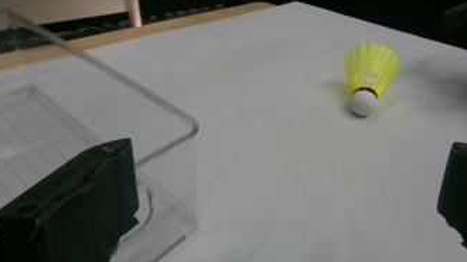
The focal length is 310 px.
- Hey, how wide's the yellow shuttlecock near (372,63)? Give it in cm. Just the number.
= 5.4
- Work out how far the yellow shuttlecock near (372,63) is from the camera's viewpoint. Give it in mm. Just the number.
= 337
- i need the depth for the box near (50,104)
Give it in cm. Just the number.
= 29.4
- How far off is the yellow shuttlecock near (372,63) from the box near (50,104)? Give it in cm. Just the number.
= 33.4
